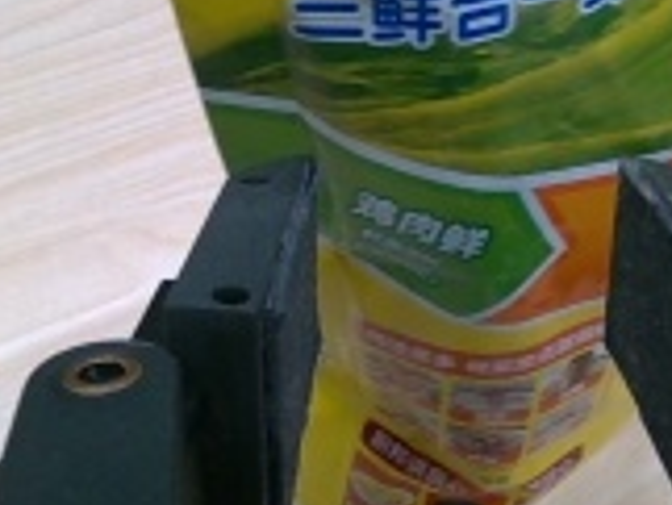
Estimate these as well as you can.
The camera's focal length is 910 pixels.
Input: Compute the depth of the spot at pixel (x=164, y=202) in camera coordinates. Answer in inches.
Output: 11.6 in
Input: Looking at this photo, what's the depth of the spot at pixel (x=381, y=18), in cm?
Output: 10.1 cm
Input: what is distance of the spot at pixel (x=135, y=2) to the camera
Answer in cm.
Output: 36.2 cm
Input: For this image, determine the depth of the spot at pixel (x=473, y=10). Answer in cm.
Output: 10.2 cm
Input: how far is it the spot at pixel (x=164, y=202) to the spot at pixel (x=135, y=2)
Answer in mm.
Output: 110 mm
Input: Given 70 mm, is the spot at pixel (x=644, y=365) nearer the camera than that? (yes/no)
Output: No
